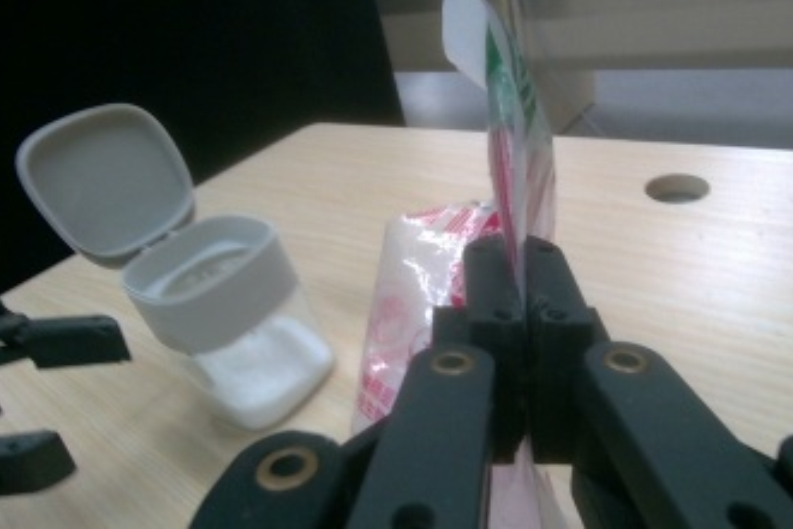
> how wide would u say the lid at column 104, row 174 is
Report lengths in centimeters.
7.7 cm
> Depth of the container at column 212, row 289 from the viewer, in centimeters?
25.0 cm
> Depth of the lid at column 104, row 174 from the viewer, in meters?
0.282 m
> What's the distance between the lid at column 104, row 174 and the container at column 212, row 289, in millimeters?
100 mm
